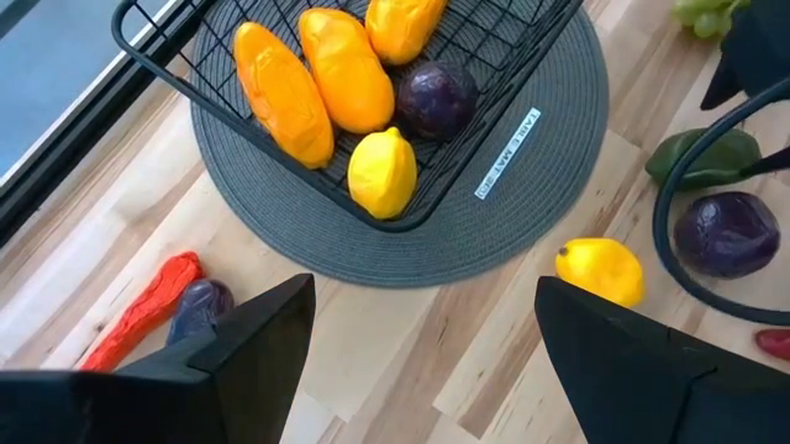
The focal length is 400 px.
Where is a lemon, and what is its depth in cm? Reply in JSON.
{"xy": [382, 175], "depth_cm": 29.5}
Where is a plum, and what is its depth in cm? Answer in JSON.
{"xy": [435, 101], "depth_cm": 29.8}
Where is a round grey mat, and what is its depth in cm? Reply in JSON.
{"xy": [542, 160], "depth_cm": 34.3}
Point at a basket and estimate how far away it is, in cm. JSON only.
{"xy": [495, 49], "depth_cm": 36.5}
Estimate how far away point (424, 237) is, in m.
0.330
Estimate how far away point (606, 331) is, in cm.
7.7
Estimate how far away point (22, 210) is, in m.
0.329
